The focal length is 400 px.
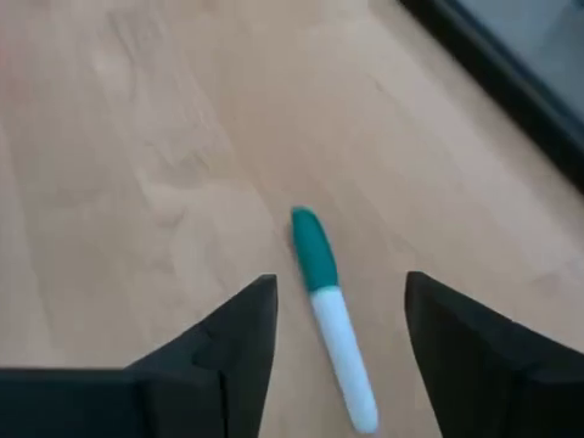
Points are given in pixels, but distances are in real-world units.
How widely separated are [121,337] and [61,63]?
5.96 inches

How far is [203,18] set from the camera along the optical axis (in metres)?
0.243

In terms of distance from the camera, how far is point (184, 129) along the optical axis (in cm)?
19.9

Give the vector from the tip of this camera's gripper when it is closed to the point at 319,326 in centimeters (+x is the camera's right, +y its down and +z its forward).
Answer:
(-0.2, 2.4, 5.0)

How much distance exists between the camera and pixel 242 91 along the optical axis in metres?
0.217

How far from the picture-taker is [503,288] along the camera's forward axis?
178mm

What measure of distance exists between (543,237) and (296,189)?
0.413ft

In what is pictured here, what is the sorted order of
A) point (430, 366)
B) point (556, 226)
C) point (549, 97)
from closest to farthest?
point (430, 366) < point (556, 226) < point (549, 97)

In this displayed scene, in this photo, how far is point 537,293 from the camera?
0.179 metres

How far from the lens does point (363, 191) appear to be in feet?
0.638

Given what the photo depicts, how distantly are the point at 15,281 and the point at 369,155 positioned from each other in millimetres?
166

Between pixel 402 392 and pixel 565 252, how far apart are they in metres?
0.113

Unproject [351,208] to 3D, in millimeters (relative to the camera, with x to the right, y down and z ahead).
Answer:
(28, -5, 189)

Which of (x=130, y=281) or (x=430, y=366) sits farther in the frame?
(x=130, y=281)

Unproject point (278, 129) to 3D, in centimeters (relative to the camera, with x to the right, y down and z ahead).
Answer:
(-0.7, -4.6, 20.7)

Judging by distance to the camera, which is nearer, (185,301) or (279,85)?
(185,301)

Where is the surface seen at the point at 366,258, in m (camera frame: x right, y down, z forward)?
(0.034, 0.018, 0.177)

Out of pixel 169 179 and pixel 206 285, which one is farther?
pixel 169 179

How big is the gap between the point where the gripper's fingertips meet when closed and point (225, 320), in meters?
0.042

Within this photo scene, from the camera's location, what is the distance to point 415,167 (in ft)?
0.678

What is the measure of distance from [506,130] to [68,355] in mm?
245

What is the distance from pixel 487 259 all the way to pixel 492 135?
0.268 feet

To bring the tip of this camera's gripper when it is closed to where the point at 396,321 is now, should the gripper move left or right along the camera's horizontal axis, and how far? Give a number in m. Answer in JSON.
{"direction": "right", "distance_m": 0.030}

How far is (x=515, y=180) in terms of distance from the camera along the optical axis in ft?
0.691

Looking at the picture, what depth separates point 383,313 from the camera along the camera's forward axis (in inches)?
6.50

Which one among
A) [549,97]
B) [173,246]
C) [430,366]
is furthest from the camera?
[549,97]

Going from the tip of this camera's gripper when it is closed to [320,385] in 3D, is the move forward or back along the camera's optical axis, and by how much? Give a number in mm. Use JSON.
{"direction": "forward", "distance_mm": 40}
